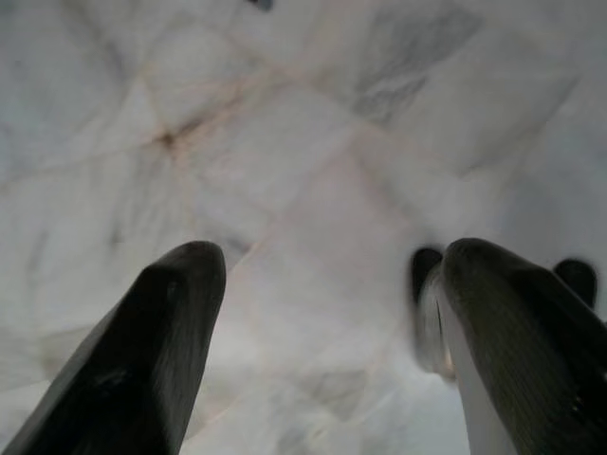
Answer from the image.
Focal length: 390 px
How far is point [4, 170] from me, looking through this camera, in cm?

Approximately 85.4 cm

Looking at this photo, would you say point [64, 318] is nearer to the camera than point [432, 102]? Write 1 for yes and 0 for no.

0

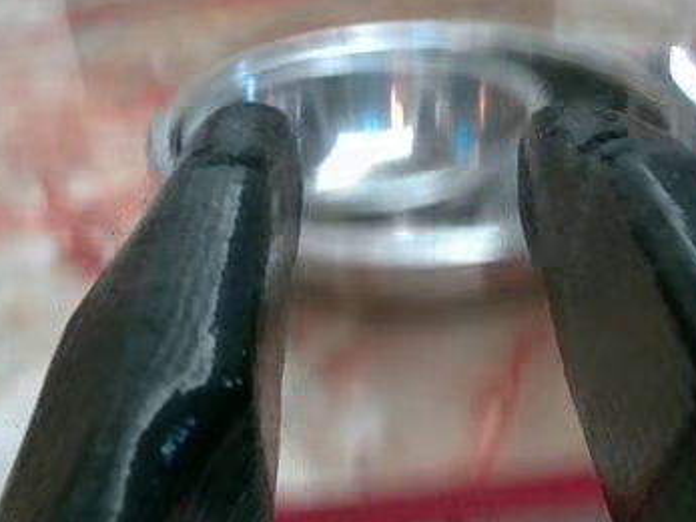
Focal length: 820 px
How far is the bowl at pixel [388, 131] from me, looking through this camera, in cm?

Approximately 27.8 cm

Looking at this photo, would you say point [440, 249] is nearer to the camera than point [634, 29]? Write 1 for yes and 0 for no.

1

